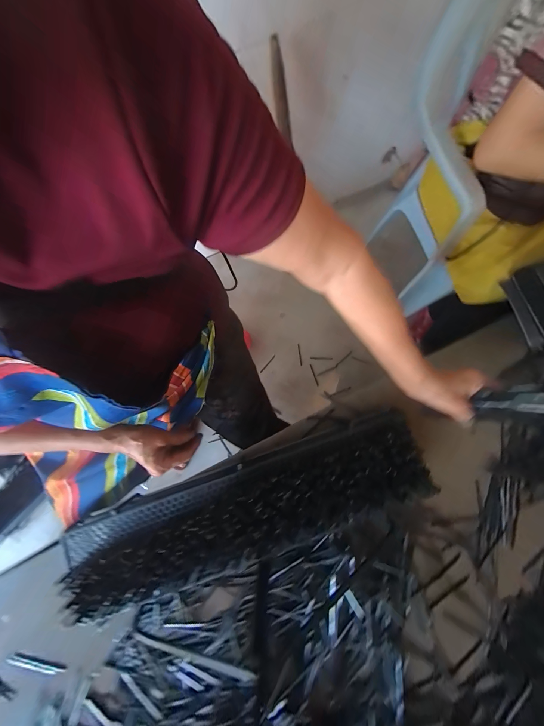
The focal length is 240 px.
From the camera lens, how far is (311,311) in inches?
43.81

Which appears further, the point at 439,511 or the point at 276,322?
the point at 276,322

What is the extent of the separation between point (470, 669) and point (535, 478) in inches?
14.23

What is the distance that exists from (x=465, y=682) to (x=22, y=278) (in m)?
0.84

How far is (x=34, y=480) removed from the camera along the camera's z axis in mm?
1012

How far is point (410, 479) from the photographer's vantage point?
38.3 centimetres

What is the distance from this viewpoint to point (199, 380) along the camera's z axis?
439 mm

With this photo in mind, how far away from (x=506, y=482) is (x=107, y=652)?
0.82 m

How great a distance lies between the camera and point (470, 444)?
1.644 ft

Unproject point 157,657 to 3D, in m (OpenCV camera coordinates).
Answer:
(-0.209, 0.535, 0.435)

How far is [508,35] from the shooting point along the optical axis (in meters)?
0.45

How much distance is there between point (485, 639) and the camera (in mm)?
438

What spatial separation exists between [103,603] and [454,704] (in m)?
0.61

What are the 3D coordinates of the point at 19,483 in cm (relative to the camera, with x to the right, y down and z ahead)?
(-104.0, 49.6, 98.6)

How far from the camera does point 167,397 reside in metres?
0.39

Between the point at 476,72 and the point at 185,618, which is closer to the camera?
the point at 185,618

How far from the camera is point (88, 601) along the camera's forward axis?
0.35 metres

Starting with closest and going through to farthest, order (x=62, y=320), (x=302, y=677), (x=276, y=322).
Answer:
(x=62, y=320), (x=302, y=677), (x=276, y=322)

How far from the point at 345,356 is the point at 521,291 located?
2.062 feet

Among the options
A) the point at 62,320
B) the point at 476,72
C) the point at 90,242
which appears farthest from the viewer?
the point at 476,72

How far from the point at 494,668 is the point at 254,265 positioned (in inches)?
51.61

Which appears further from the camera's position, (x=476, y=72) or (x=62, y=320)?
(x=476, y=72)

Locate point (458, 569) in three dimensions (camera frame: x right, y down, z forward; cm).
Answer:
(34.8, 38.5, 44.6)
